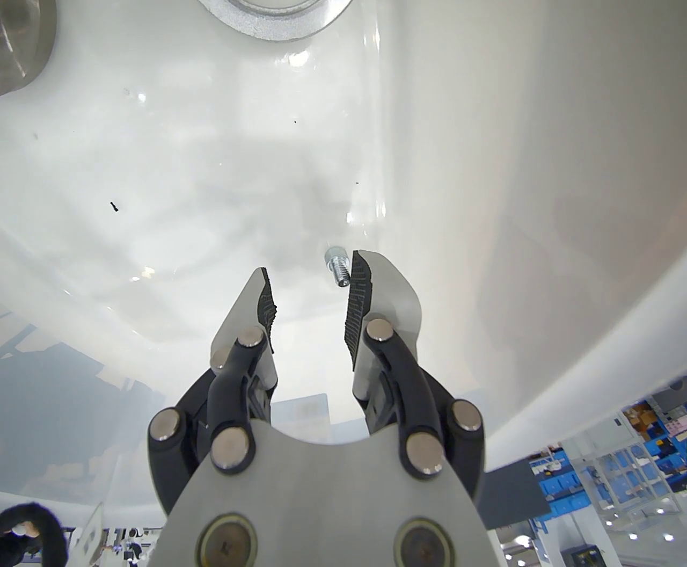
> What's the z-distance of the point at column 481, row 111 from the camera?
9.7 cm
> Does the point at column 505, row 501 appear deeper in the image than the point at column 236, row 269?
Yes
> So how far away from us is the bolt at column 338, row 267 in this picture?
13.8 cm
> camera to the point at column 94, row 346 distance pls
17.3 cm
